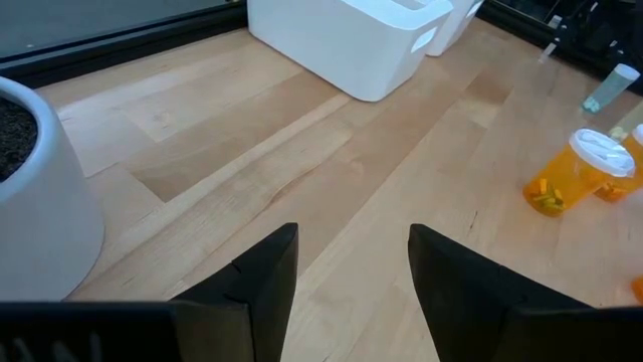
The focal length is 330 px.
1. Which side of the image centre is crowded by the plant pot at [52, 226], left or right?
left
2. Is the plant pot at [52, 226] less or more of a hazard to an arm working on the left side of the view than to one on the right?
more
